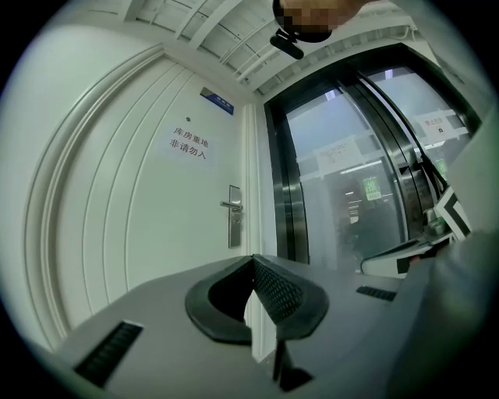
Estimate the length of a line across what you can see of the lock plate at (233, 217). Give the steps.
Actual span ≈ 33.0 cm
Edge pixels: (235, 186), (235, 247)
Apparent span = 247 - 186 = 61 px
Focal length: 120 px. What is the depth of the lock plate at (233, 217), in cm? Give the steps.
Depth = focal length * actual span / apparent span = 120 * 33.0 / 61 = 64.9 cm
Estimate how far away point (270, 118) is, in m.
1.09
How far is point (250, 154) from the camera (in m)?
0.78
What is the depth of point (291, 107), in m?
1.07
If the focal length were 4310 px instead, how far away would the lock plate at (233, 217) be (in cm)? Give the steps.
Depth = focal length * actual span / apparent span = 4310 * 33.0 / 61 = 2331.6 cm
